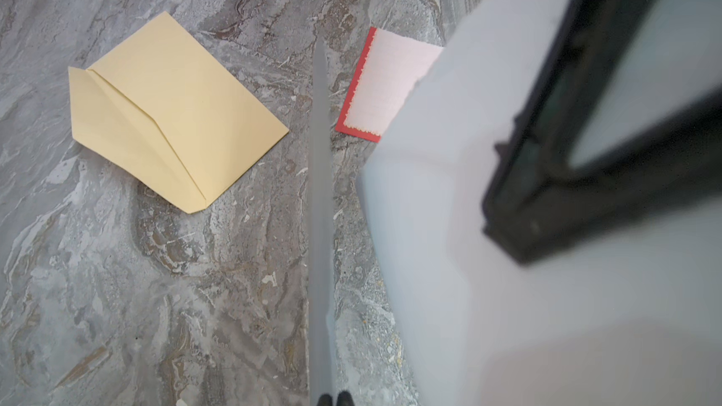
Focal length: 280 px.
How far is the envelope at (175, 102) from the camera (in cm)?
28.2
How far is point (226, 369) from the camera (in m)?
0.234
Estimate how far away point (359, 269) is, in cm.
25.0
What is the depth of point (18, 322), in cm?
25.1
